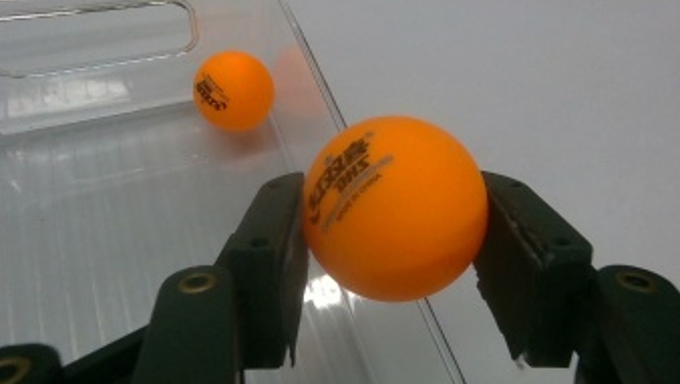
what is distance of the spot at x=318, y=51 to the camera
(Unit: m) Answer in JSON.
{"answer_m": 0.280}
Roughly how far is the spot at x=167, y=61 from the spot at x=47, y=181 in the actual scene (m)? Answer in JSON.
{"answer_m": 0.093}
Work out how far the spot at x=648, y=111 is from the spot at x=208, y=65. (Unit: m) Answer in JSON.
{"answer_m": 0.304}
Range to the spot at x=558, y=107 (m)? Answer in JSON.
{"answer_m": 0.295}
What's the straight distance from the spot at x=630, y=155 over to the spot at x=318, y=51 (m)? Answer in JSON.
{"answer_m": 0.219}
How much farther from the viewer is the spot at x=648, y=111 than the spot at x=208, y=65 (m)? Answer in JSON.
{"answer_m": 0.102}
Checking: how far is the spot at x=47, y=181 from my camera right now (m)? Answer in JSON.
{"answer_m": 0.212}
